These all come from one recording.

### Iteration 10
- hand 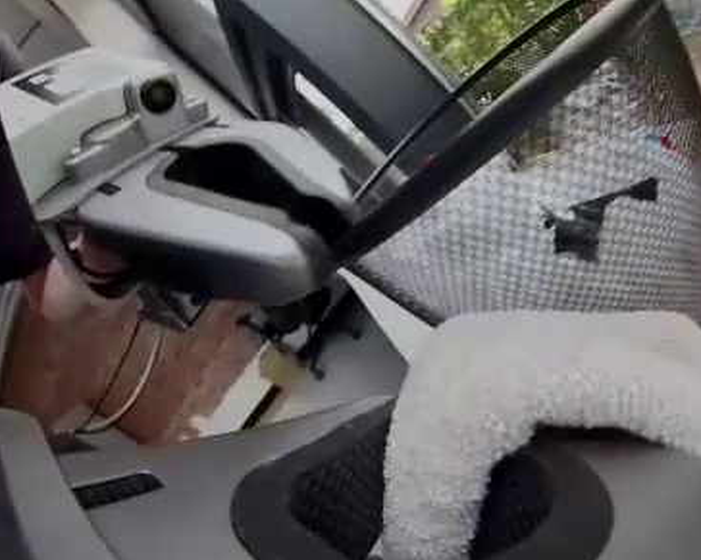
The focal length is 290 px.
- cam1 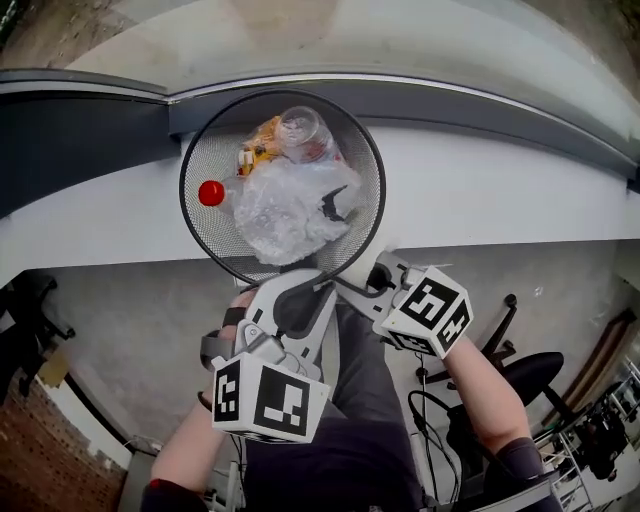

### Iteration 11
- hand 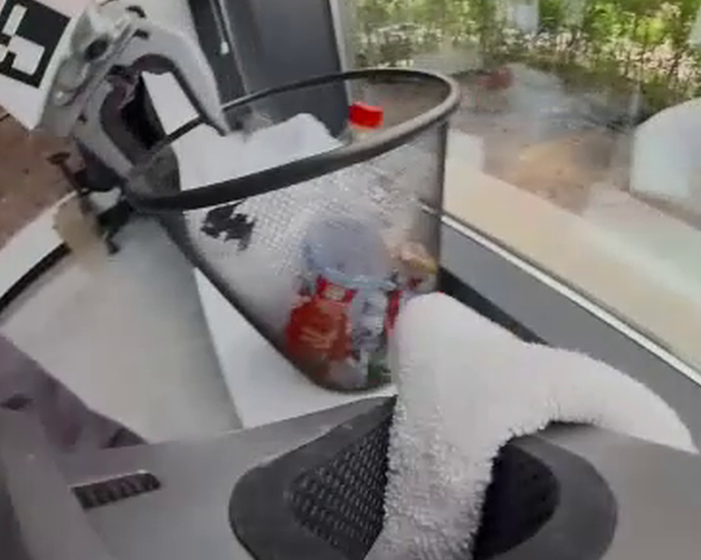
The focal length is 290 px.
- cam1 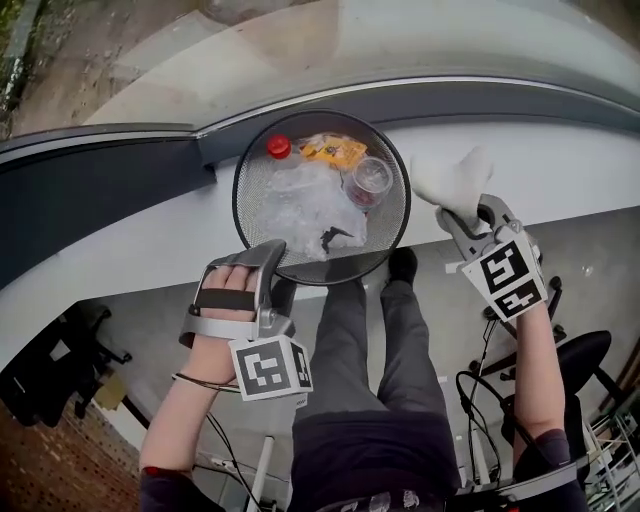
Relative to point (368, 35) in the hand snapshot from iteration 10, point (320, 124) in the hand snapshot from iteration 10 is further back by 61 centimeters.
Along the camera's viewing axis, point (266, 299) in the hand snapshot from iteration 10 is 8 centimeters out.
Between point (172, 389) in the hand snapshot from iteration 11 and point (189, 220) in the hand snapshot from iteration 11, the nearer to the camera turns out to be point (189, 220) in the hand snapshot from iteration 11.
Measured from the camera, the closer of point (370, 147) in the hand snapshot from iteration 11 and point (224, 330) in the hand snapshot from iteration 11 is point (370, 147) in the hand snapshot from iteration 11.
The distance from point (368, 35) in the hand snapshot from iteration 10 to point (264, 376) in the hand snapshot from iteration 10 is 218 centimeters.
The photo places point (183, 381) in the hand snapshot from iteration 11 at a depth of 90 centimeters.
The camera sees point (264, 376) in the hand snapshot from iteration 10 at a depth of 214 centimeters.
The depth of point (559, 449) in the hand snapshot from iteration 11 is 6 centimeters.
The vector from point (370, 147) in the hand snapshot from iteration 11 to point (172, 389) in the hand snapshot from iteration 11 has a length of 105 centimeters.
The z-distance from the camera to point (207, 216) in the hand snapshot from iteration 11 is 15 centimeters.
